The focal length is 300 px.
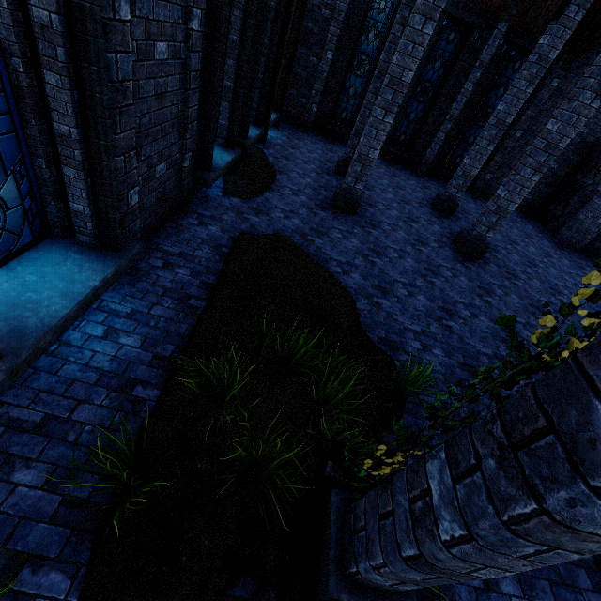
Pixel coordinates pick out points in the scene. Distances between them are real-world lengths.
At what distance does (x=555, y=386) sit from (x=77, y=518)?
10.8ft

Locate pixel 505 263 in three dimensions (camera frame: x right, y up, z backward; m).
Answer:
(6.46, 1.17, -9.46)

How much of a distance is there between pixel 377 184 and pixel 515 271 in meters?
5.54

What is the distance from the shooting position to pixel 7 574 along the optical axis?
2.06 meters

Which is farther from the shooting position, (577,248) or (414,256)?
(577,248)

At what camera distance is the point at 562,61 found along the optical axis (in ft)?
38.5

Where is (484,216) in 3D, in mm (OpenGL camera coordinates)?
(5107, 2338, -8359)

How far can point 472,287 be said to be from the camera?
24.6 ft

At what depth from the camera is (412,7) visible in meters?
7.93

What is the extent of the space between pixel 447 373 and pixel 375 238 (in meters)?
4.11

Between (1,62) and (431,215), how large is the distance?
1094 cm

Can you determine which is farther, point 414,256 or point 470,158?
point 470,158

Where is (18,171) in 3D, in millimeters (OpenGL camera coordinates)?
(-2663, 1219, -2836)

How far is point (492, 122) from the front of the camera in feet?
30.9

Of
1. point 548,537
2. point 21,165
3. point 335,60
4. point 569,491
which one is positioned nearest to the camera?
point 569,491

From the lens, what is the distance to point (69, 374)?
10.3 feet

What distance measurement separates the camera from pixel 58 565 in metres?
2.16

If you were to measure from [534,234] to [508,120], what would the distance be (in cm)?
614

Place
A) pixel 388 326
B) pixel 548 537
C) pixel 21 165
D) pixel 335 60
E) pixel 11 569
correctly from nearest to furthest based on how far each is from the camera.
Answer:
pixel 548 537, pixel 11 569, pixel 21 165, pixel 388 326, pixel 335 60

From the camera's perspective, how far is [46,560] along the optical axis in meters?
2.16

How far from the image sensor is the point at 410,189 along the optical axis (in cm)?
1239

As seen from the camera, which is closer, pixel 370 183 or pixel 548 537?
pixel 548 537

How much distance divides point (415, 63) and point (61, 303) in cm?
769
